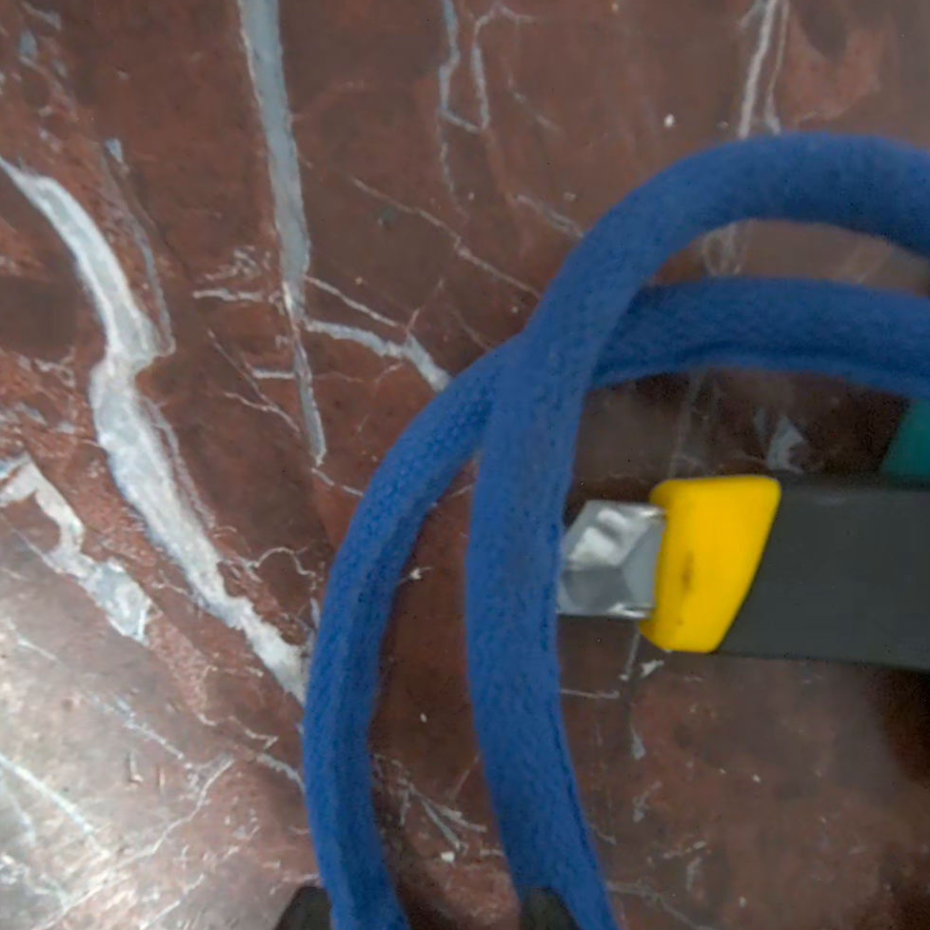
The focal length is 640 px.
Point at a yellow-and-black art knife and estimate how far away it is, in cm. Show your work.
Location: (912, 577)
Endpoints: (881, 664), (882, 477)
Apparent span = √((882 - 881)² + (664 - 477)²) = 187 px
Actual span ≈ 3.3 cm
Depth = focal length × actual span / apparent span = 640 × 3.3 / 187 = 11.3 cm
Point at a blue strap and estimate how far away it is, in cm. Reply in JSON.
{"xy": [813, 185], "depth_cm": 10.0}
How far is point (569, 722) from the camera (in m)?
0.13
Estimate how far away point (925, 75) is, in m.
0.13
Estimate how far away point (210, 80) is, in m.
0.11
